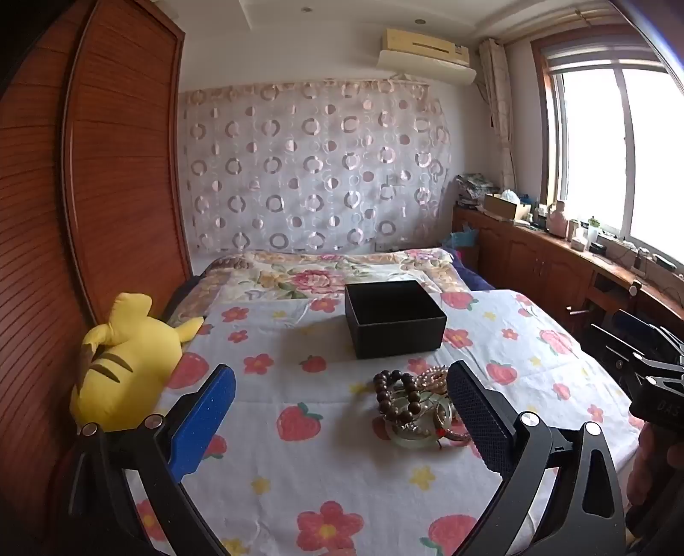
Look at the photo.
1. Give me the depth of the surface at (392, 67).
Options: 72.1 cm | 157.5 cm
157.5 cm
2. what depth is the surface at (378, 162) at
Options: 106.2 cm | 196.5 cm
196.5 cm
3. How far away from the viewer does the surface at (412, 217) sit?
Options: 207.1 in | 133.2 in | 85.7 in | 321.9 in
85.7 in
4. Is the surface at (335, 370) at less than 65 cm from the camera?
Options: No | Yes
Yes
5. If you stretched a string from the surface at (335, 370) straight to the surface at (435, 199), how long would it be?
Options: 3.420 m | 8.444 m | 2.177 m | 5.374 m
2.177 m
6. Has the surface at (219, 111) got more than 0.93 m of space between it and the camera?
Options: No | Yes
Yes
